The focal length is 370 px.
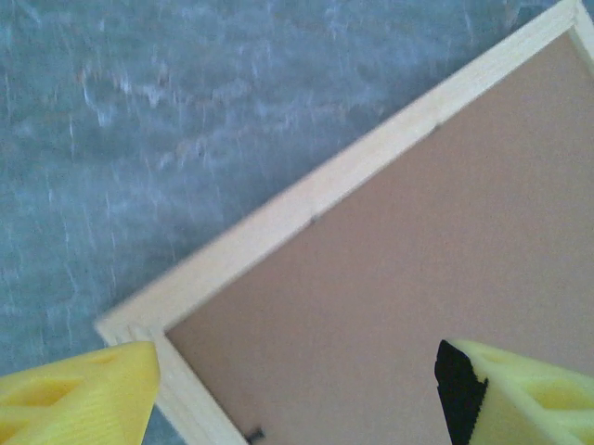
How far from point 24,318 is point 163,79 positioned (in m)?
0.126

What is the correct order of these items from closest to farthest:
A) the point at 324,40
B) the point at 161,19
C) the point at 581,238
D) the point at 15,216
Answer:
the point at 15,216 → the point at 161,19 → the point at 324,40 → the point at 581,238

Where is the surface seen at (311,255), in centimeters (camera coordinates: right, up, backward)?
(1.0, -1.7, -19.5)

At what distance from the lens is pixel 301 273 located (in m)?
0.192

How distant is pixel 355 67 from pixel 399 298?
0.137 metres

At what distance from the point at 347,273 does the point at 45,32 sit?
18.7cm

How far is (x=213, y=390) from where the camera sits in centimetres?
17.5

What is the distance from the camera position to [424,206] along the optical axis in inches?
8.65

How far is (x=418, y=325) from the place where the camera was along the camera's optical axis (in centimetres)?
21.2

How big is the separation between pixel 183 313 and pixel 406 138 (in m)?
0.158

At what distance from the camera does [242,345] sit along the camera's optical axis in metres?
0.181

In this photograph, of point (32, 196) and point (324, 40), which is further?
point (324, 40)

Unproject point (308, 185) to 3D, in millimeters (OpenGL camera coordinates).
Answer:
(9, 20, -198)

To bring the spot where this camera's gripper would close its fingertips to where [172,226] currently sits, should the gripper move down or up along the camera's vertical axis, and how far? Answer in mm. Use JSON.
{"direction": "up", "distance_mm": 33}

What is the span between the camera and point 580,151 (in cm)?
26.5

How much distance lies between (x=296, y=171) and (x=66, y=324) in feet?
0.427

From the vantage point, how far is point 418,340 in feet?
0.694

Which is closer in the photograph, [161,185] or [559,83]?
[161,185]

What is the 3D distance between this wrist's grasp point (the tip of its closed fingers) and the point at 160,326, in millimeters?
99

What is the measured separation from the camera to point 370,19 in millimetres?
219

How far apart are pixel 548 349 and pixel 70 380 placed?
0.913 ft

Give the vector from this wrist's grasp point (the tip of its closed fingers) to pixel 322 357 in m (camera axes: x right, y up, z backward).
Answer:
(0.015, -0.036, -0.099)

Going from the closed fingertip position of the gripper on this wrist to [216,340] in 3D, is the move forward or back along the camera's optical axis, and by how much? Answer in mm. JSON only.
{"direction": "forward", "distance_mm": 84}

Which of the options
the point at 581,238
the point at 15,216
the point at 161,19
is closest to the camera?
the point at 15,216

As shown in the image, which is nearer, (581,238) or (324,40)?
(324,40)

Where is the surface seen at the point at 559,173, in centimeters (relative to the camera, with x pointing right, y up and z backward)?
(18.9, 3.5, -25.7)

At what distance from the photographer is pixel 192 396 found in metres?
0.172
